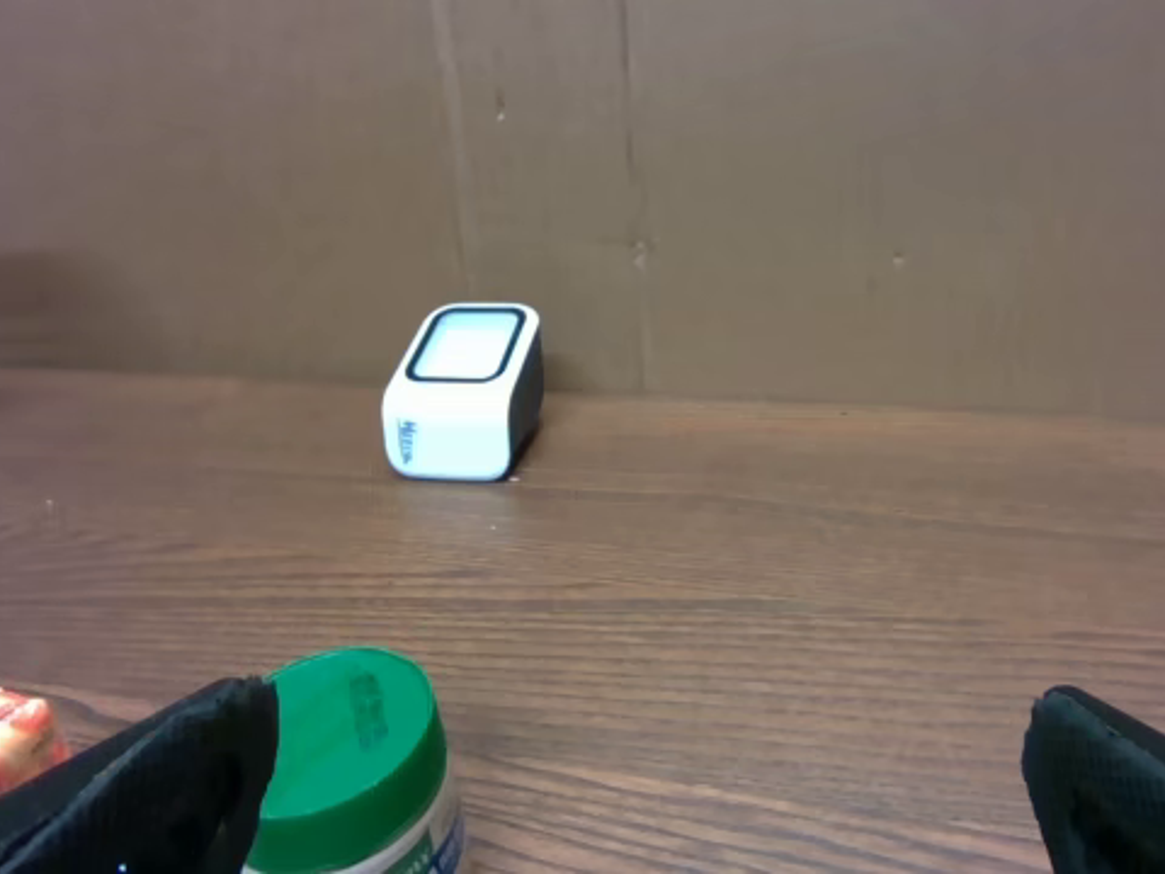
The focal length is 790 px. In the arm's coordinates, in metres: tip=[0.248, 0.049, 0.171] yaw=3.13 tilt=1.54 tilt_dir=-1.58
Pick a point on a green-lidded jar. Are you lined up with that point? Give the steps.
Green-lidded jar: at (360, 804)
Going straight down, the gripper lands: below the image
Error right in the image ≈ -0.085 m
Error up in the image ≈ 0.075 m
Image right, in the arm's axes = (cos(yaw), sin(yaw)) = (cos(3.13), sin(3.13)) = (-1.000, 0.012)
Image up, in the arm's axes = (-sin(yaw), cos(yaw)) = (-0.012, -1.000)
Move = error right · image right + error up · image up = -0.085 · (-1.000, 0.012) + 0.075 · (-0.012, -1.000) = (0.084, -0.076) m
Goal = tip + move = (0.248, 0.049) + (0.084, -0.076) = (0.332, -0.027) m
Length of the move = √(0.084² + (-0.076)²) = 0.113 m
Lined up (within 0.02 m)? 0.113 ≥ 0.02, so no
